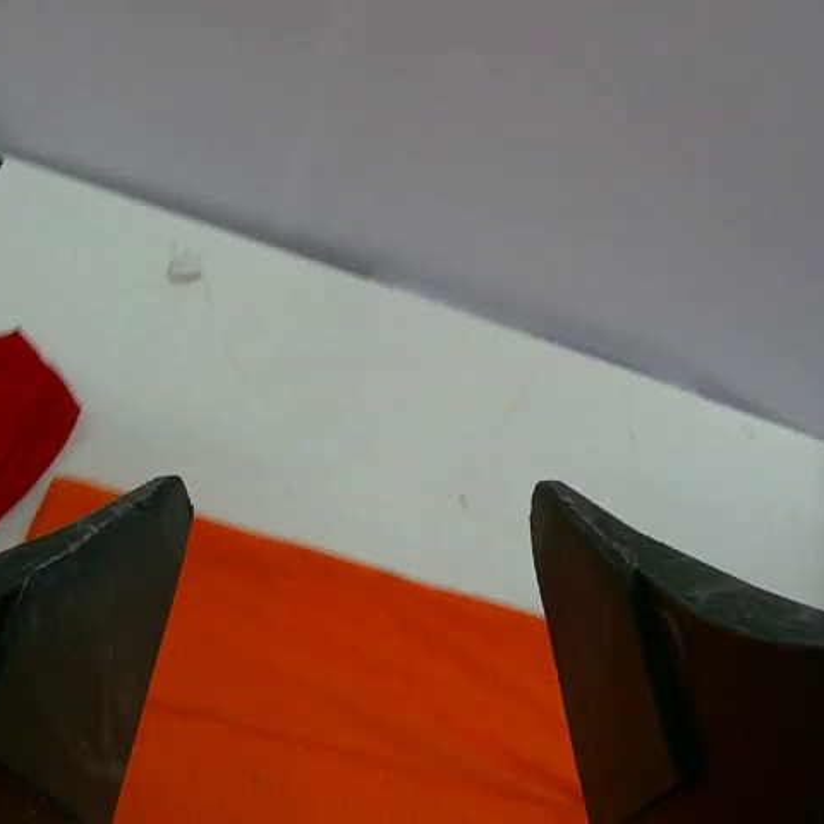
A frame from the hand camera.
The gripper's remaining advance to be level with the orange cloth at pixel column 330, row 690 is 4.5 cm.
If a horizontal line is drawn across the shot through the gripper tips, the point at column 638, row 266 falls above it.
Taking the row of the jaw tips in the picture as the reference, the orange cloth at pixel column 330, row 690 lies below it.
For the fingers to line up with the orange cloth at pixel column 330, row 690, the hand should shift 2.4 cm left.
